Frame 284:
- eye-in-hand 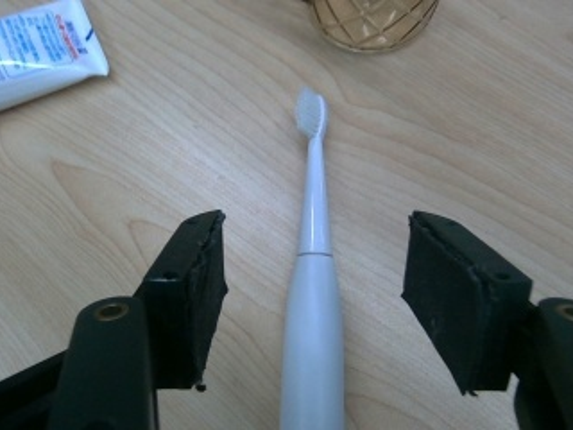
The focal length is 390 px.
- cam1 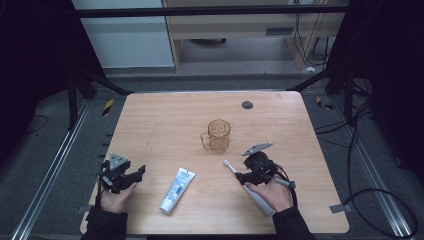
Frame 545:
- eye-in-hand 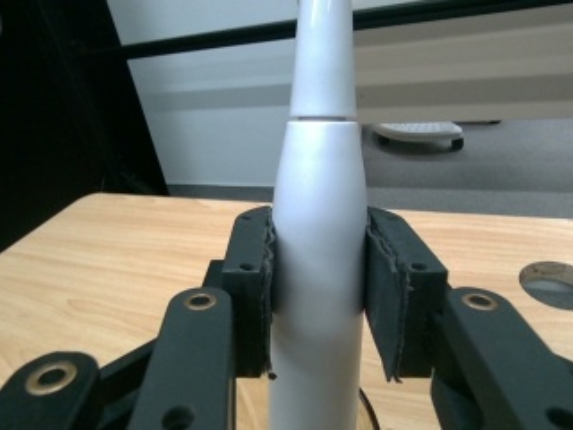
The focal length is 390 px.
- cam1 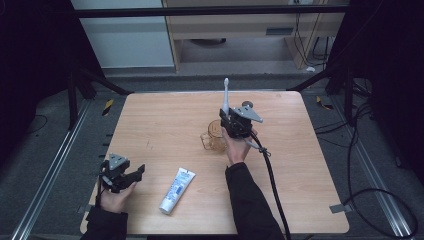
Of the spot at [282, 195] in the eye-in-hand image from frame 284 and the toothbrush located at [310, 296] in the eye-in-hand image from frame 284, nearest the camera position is the toothbrush located at [310, 296] in the eye-in-hand image from frame 284.
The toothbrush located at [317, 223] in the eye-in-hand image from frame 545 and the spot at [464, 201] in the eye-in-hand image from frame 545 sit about 140cm from each other.
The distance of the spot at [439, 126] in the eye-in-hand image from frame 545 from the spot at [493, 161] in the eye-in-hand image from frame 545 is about 26cm.
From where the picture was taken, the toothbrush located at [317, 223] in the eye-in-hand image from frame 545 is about 9cm away.
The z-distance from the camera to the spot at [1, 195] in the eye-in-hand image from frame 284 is 20cm.
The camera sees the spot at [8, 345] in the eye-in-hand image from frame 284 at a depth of 17cm.
